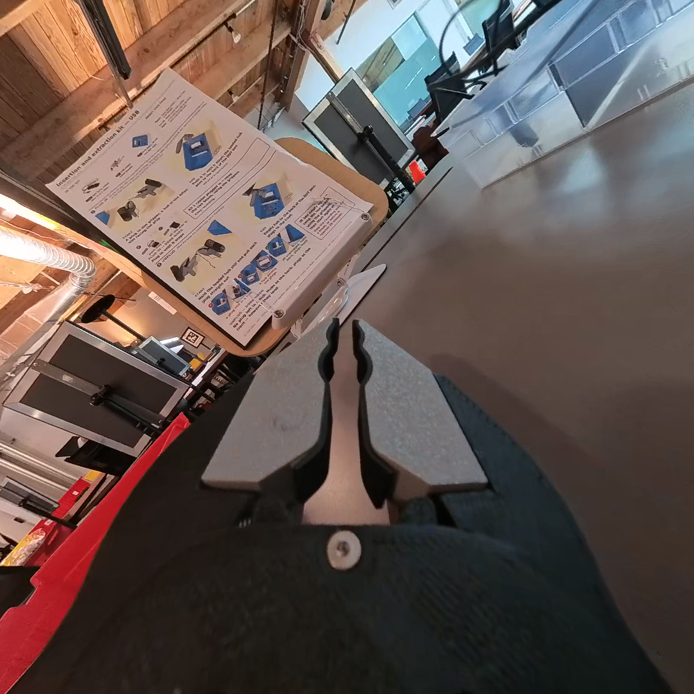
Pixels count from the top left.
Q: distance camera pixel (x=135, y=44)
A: 3.163 meters
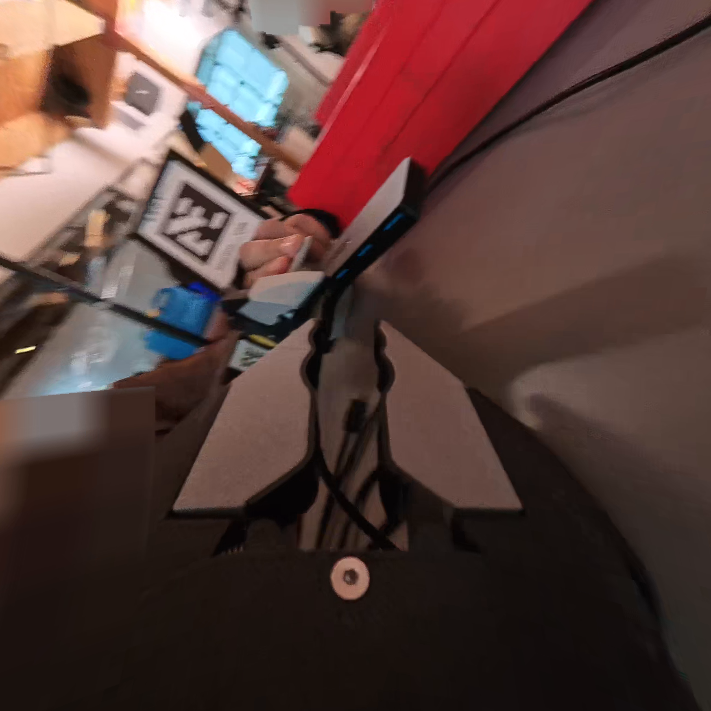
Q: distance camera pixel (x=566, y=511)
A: 0.065 meters
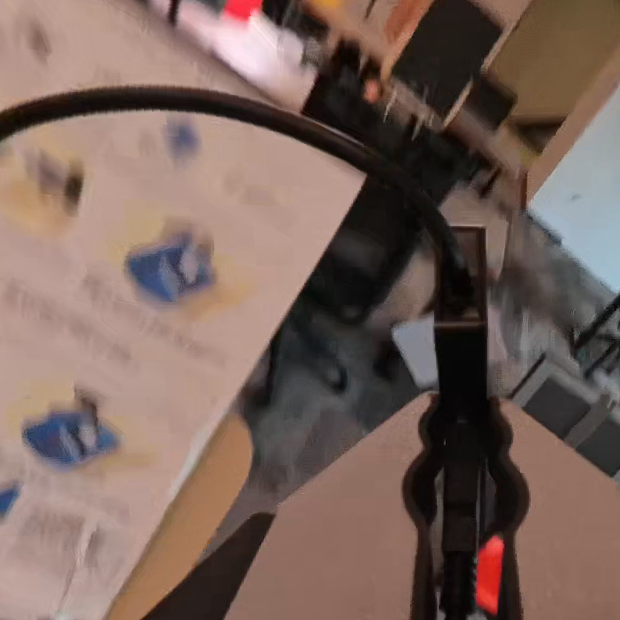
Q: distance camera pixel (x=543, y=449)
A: 0.102 meters
